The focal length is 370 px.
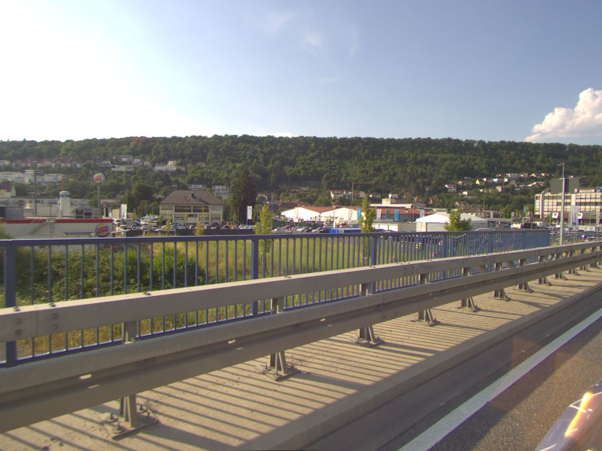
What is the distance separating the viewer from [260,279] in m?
25.1

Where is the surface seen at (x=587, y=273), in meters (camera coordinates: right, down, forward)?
(7.83, 1.28, 10.69)

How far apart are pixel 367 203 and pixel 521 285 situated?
16811mm

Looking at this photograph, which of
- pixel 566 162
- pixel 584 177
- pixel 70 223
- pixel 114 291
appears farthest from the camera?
pixel 70 223

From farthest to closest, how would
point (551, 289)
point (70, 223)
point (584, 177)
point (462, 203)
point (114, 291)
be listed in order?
point (70, 223) → point (462, 203) → point (114, 291) → point (584, 177) → point (551, 289)

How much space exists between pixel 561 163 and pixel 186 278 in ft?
136

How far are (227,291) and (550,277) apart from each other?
15.2m

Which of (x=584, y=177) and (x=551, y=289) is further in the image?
(x=584, y=177)

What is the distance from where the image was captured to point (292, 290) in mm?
18549

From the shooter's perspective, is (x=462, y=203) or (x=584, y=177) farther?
(x=462, y=203)

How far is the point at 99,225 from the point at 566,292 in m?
51.1

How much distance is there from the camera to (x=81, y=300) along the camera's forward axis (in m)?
20.8

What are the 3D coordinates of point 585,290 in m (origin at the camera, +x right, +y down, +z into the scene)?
(6.01, 1.33, 8.28)

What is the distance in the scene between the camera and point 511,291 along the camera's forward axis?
25.1 feet

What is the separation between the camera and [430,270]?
5.16m

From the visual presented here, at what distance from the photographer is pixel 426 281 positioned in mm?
7404

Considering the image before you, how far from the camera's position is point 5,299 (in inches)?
636

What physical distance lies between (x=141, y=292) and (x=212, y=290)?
425 centimetres

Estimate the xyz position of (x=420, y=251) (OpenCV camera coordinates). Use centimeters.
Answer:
(226, 48, 724)

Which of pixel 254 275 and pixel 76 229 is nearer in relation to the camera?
pixel 254 275

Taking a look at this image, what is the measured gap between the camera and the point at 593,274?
1054cm

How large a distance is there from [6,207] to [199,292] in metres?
49.6

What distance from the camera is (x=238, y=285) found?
68.8ft
